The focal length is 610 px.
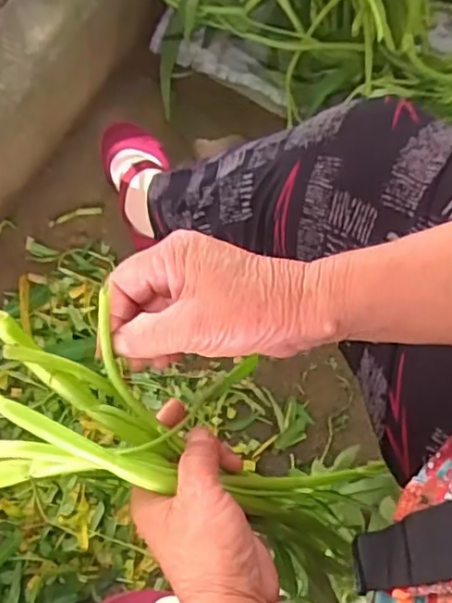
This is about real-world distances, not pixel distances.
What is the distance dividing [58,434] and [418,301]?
0.19 m

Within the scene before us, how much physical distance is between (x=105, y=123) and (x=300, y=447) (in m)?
0.53

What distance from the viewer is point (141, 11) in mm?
936

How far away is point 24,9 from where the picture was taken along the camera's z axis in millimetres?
831

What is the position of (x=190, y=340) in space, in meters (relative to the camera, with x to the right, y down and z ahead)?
(-0.019, 0.023, 0.316)

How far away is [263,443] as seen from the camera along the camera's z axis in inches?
28.90

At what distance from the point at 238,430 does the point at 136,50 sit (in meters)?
0.58

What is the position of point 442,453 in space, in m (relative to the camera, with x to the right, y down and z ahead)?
(0.111, 0.082, 0.316)

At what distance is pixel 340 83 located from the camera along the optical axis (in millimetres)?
920

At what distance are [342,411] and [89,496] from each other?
330 millimetres

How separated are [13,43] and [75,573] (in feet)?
2.14

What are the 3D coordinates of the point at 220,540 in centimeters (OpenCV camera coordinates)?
(-0.3, 12.2, 28.9)

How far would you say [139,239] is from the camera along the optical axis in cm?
79.3

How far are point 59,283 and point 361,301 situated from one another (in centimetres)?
58.5

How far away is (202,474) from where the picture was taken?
31.4 centimetres

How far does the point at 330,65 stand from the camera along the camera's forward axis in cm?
91.7

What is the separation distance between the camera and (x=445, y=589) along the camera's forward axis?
242 millimetres

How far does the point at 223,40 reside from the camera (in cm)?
95.8
